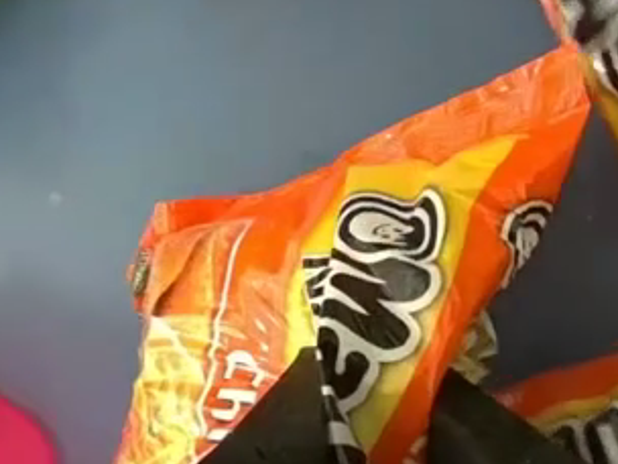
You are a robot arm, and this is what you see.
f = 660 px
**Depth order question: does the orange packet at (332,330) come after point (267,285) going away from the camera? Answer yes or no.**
No.

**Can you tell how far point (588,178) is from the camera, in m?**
Point (588,178) sits about 0.144 m away.

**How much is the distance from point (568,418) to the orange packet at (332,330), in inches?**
About 2.3 in apart.

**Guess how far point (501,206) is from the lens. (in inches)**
I'd estimate 4.1 in.

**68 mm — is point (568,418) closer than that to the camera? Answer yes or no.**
No.

